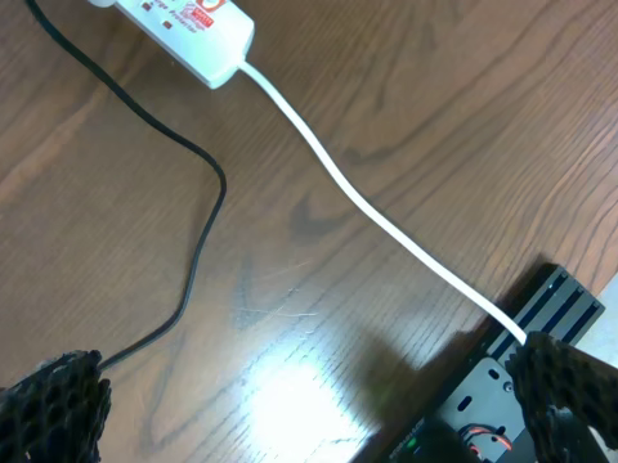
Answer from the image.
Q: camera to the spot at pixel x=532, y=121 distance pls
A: Approx. 39.0 cm
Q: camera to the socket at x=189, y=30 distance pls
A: Approx. 33.3 cm
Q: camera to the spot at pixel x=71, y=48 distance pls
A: Approx. 34.9 cm
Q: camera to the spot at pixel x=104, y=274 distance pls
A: Approx. 35.3 cm
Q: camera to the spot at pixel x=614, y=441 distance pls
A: Approx. 6.6 cm
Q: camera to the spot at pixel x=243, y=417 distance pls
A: Approx. 36.6 cm
